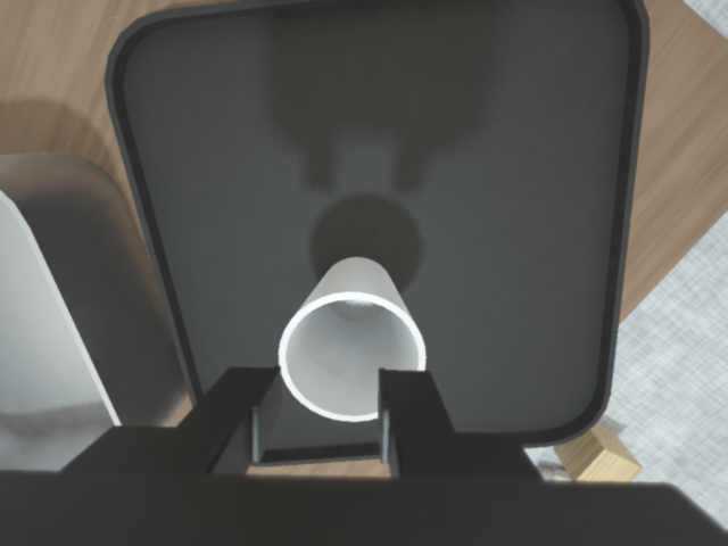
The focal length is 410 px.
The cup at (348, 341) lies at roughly 248 mm from the camera.
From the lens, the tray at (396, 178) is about 242 mm away.
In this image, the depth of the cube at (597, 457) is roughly 270 mm.
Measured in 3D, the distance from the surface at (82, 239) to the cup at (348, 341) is 152 mm.
